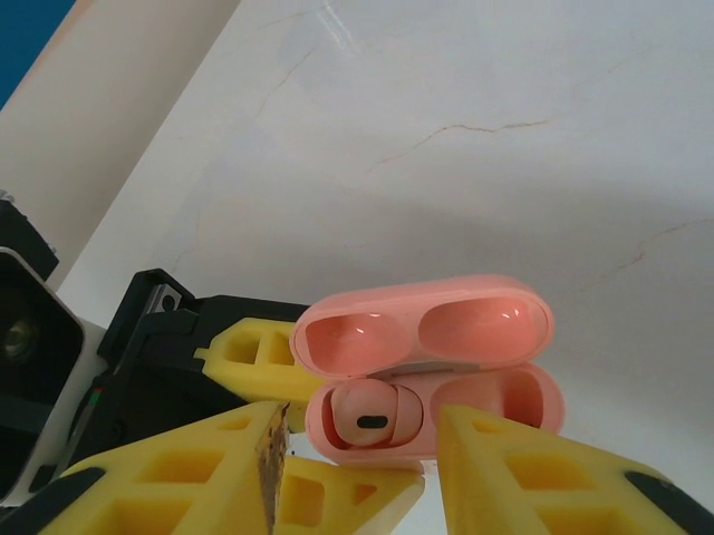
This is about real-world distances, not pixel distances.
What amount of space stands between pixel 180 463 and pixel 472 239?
0.761 feet

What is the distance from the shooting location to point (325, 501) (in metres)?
0.104

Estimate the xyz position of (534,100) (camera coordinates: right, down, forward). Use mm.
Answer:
(120, -111, 289)

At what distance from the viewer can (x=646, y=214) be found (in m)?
0.227

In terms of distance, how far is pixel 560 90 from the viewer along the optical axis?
0.282 meters

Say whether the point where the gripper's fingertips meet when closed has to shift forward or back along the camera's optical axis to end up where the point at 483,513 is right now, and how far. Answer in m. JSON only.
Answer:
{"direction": "back", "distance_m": 0.030}

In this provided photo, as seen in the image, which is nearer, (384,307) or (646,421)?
(384,307)

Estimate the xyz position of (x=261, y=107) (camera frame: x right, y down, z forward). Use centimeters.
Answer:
(-9.8, -16.8, 45.7)

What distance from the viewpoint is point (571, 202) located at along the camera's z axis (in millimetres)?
250

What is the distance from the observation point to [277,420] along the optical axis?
8.6 centimetres

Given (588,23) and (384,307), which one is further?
(588,23)

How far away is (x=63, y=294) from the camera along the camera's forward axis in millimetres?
521

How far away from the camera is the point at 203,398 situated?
0.451ft

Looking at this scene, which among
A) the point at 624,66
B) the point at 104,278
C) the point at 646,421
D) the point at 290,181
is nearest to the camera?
the point at 646,421

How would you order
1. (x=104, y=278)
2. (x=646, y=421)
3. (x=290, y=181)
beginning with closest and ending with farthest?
(x=646, y=421)
(x=290, y=181)
(x=104, y=278)

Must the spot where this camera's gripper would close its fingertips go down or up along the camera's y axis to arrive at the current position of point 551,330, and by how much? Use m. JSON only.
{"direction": "up", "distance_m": 0.020}

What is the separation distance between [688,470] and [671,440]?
0.012m

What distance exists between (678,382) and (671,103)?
0.156 m

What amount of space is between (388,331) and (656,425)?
161mm

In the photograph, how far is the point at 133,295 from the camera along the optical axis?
0.493 feet

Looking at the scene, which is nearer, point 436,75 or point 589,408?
point 589,408

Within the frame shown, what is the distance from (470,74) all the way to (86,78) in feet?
1.606

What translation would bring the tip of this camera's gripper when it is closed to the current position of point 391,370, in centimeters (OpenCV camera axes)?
(0.8, -0.8, 1.6)

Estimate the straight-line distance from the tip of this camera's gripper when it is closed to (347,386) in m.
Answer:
0.017

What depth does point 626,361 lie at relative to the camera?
207mm

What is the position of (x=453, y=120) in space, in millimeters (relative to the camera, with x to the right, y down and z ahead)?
(72, -107, 318)

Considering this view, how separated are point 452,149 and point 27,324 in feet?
0.896
